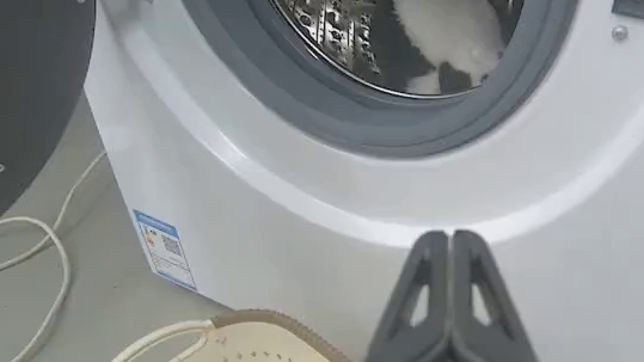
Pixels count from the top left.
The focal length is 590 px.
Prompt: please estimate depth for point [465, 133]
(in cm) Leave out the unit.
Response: 42.5

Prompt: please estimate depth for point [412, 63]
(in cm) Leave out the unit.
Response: 64.0

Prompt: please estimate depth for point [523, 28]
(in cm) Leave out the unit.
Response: 35.7

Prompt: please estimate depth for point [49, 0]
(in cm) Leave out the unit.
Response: 50.0

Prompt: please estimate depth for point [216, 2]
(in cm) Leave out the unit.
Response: 52.5

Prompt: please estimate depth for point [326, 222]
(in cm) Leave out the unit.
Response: 55.1

